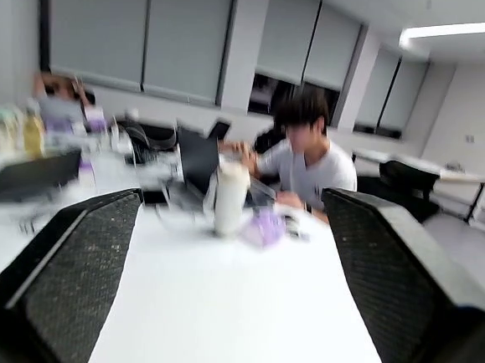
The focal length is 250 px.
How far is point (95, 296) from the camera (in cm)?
6.8
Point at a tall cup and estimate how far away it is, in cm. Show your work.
Position in the image: (232, 175)
Edges: (228, 236), (234, 163)
Size in the image = √((234 − 228)² + (236 − 163)²) = 73 px
True size ≈ 19.4 cm
Distance from the camera = focal length × true size / size in the image = 250 × 19.4 / 73 = 66.4 cm
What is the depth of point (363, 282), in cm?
6.9
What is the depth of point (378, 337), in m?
0.06
